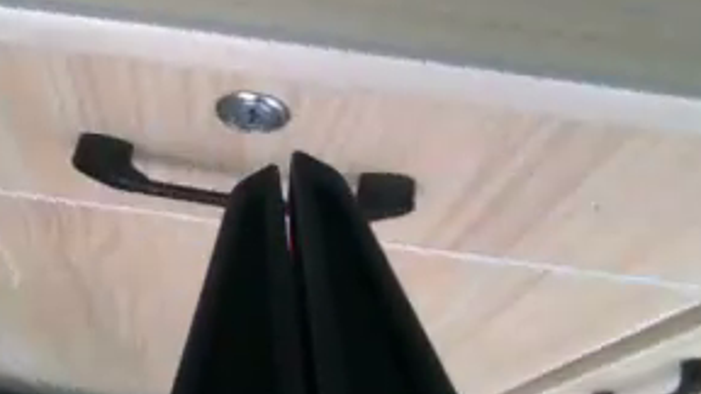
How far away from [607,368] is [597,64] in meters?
0.35

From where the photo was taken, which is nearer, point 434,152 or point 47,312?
point 434,152

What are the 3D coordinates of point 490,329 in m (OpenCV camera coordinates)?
(0.079, 0.078, 0.478)

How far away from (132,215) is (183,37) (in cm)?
14.6

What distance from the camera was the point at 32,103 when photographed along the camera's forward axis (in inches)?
9.88

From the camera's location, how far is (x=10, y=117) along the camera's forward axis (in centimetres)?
26.1

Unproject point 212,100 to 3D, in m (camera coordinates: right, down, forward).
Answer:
(-0.043, -0.030, 0.245)

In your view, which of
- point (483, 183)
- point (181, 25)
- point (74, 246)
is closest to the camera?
point (181, 25)

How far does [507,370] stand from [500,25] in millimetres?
382

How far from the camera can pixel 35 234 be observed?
381mm

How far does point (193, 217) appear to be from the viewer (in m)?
0.35

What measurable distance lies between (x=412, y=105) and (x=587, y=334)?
0.27m

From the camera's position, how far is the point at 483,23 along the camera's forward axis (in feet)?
0.79

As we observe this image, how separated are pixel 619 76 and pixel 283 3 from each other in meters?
0.10

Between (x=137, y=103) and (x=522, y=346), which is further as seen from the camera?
(x=522, y=346)

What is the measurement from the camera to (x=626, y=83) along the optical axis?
240 millimetres

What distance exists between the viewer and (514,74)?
0.23 meters

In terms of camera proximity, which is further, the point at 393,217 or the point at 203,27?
the point at 393,217

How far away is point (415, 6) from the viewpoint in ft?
0.78

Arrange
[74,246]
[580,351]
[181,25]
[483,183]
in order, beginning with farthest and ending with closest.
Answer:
[580,351]
[74,246]
[483,183]
[181,25]

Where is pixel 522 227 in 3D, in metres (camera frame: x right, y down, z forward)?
(0.066, 0.012, 0.328)

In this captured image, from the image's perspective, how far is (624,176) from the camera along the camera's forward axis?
0.28 m

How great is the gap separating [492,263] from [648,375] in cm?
23.8
